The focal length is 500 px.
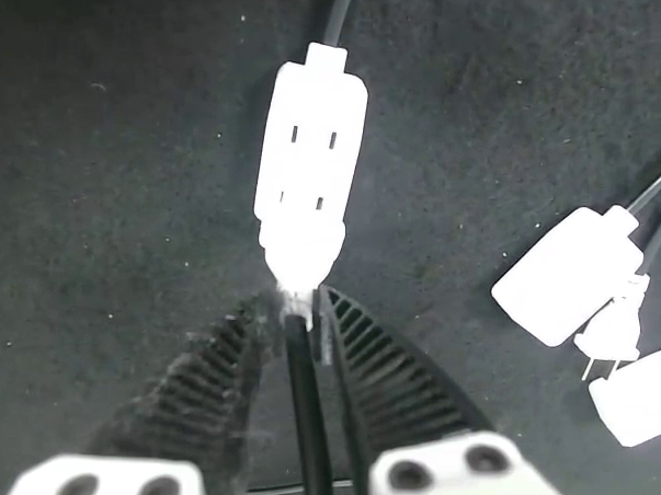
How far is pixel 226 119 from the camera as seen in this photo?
0.17 m

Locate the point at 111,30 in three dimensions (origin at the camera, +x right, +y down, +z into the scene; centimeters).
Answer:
(-6.6, -6.6, 15.0)

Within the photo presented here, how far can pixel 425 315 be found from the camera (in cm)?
21.1

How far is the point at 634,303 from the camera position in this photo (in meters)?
0.21

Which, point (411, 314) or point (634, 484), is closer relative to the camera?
point (411, 314)

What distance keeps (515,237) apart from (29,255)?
0.18 m

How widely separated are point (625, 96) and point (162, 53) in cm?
15.6

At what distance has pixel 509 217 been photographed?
192 mm

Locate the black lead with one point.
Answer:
(305, 398)

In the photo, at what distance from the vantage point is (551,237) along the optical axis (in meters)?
0.19

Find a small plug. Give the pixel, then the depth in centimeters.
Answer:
(613, 332), 21.2 centimeters

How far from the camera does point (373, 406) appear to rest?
0.09 metres

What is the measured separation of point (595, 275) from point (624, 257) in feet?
0.04

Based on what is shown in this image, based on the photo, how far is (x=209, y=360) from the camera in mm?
102

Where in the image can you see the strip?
[311,146]

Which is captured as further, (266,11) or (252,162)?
(252,162)

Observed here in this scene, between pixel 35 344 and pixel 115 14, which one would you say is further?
pixel 35 344

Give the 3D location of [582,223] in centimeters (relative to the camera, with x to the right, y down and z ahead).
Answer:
(9.5, -0.9, 18.9)

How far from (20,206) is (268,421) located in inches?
5.38

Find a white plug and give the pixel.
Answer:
[301, 258]

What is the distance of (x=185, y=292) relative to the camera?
0.640 ft

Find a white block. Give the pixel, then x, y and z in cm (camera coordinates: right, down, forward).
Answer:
(561, 271), at (8.8, 0.9, 19.1)
